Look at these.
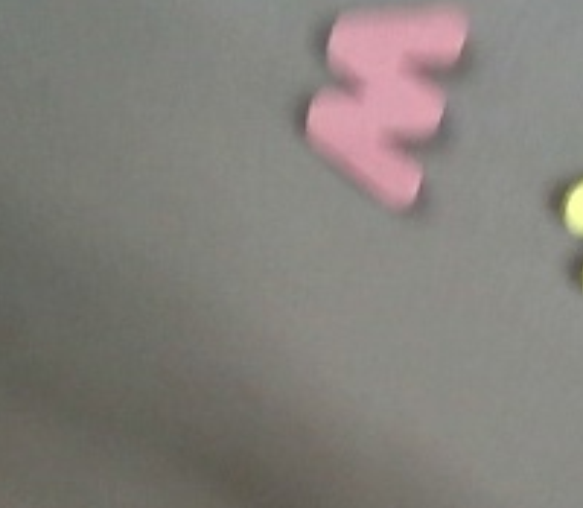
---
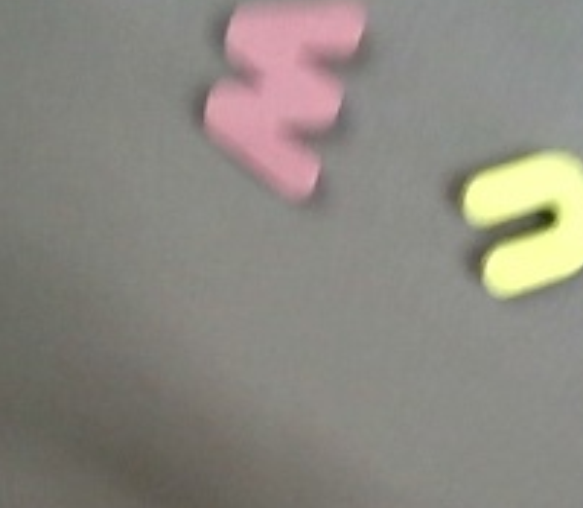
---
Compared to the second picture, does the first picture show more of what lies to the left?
yes
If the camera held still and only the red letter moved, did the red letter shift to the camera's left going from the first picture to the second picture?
yes
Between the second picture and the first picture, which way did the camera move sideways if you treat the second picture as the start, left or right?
left
